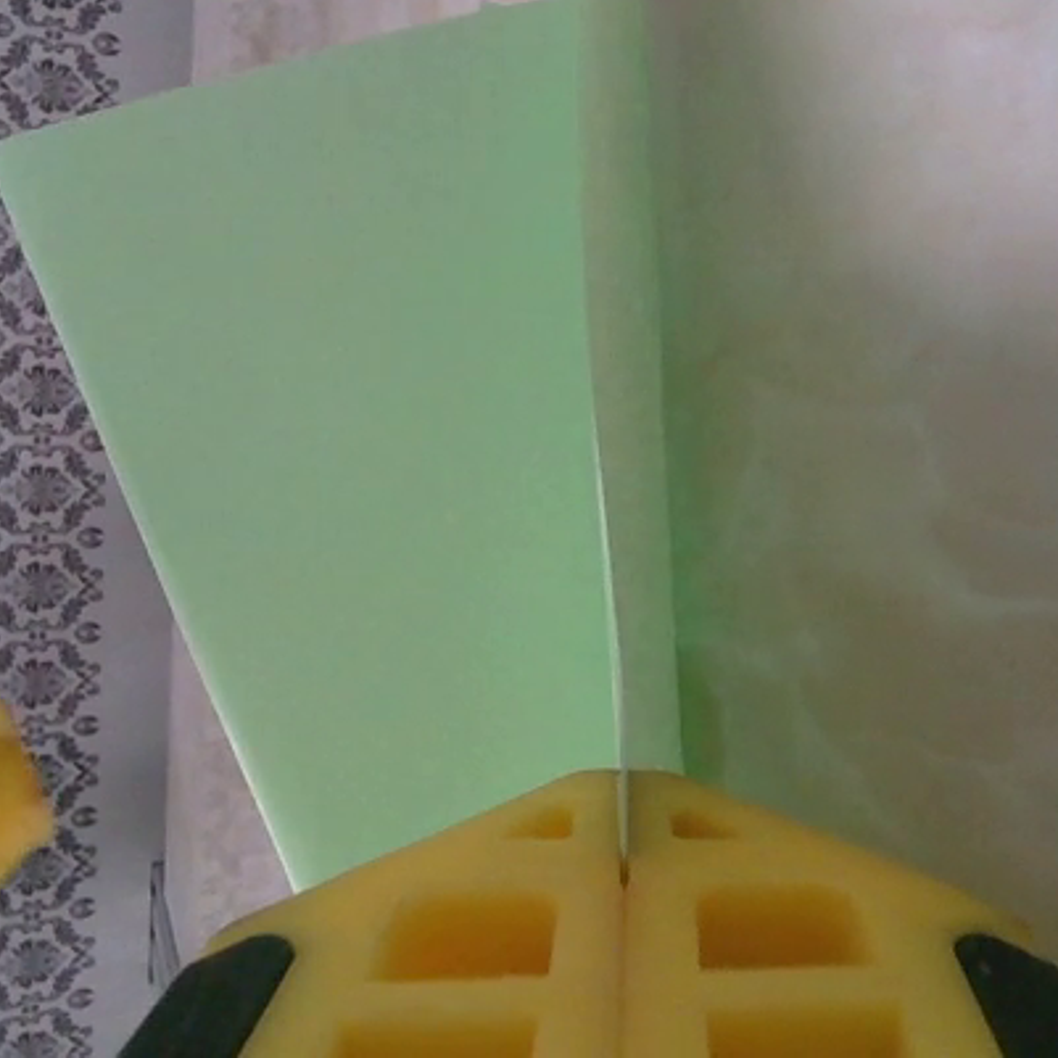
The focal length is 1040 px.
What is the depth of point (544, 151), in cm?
11.4
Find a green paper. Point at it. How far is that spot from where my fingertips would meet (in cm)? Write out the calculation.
Where the fingertips would meet: at (619, 828), depth: about 9.3 cm
Green paper: at (352, 278), depth: about 11.4 cm
Forward = object depth - fingertip depth = 11.4 - 9.3 = 2.1 cm
Right of the fingertips: about -2.9 cm
Down from the fingertips: about -5.3 cm
Total distance = sqrt(forward^2 + right^2 + down^2) = sqrt(2.1^2 + (-2.9)^2 + (-5.3)^2) = 6.4 cm
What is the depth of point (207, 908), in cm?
46.1
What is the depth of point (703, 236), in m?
0.12
